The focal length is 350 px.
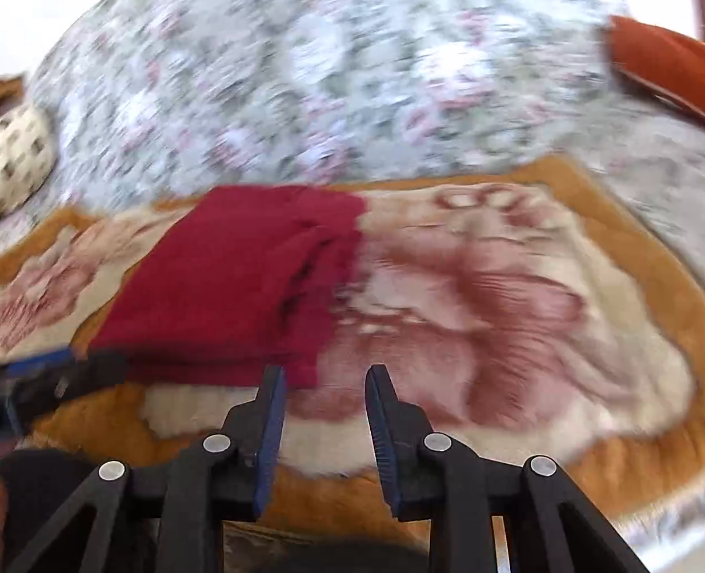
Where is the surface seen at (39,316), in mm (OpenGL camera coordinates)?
(-381, -37, -304)

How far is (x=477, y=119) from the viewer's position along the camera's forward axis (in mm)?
487

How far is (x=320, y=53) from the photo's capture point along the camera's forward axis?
50.3cm

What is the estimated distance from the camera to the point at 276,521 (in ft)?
0.494

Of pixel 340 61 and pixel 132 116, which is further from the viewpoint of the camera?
pixel 132 116

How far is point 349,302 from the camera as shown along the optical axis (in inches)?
11.21

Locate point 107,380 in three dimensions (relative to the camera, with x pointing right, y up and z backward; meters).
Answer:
(-0.116, -0.046, -0.135)

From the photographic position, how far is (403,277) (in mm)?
309

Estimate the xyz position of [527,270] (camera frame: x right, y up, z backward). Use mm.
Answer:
(161, 14, -296)

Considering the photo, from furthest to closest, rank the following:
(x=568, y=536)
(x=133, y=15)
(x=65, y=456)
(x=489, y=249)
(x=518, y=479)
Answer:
(x=133, y=15)
(x=489, y=249)
(x=65, y=456)
(x=518, y=479)
(x=568, y=536)

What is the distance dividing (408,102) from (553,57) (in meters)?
0.286

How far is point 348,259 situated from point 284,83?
0.385m

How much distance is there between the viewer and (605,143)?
38.9cm

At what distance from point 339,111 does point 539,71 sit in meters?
0.353

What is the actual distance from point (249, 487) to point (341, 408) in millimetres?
142

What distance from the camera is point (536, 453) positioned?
161 mm

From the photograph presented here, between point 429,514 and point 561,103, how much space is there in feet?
2.023

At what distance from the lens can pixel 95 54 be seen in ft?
1.677

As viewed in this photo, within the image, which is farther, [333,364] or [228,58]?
[228,58]

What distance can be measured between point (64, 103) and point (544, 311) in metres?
1.011

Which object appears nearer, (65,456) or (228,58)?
(65,456)

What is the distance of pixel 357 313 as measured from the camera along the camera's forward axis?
0.274 metres

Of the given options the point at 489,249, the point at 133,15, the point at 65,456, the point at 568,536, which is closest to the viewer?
the point at 568,536
